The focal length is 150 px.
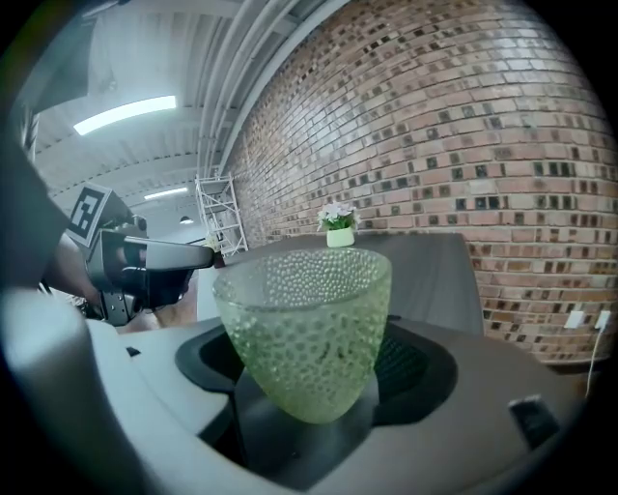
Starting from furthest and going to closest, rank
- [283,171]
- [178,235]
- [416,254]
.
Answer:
1. [178,235]
2. [283,171]
3. [416,254]

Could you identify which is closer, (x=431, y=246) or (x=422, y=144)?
(x=431, y=246)

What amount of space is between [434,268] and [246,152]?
2.18 metres

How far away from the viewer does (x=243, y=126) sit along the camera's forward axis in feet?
5.08

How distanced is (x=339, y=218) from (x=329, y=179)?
0.39 metres

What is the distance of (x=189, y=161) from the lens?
8.453 ft

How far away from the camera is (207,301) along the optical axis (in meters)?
0.34

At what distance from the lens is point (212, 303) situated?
13.06 inches

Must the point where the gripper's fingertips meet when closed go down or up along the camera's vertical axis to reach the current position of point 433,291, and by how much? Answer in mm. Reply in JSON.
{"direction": "down", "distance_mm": 31}

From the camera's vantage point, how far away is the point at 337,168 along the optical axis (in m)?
0.80

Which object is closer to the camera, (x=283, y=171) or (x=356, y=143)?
(x=356, y=143)

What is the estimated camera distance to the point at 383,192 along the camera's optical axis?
647mm

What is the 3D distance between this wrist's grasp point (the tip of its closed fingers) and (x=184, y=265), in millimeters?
142

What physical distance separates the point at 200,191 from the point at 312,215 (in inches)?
82.07

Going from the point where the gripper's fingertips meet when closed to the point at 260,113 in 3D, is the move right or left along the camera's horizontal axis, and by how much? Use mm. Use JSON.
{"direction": "left", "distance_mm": 521}

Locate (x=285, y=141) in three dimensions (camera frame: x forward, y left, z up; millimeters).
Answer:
(1061, 200, 851)

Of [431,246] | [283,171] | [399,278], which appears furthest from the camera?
[283,171]

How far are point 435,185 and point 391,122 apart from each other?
348 millimetres

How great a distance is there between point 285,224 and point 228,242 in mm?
2361

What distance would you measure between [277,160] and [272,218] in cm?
59.7

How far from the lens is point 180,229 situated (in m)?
4.21

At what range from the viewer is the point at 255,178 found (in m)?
1.63

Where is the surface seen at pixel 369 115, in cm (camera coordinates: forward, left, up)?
(55.4, -29.8, 63.8)

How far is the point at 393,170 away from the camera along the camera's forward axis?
57.8cm

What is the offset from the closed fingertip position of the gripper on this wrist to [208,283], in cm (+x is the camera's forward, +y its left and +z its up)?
(37.6, 38.1, -10.0)

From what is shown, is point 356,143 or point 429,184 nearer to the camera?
point 429,184

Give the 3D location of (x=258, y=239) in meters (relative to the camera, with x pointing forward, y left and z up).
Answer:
(2.087, 0.755, 0.068)
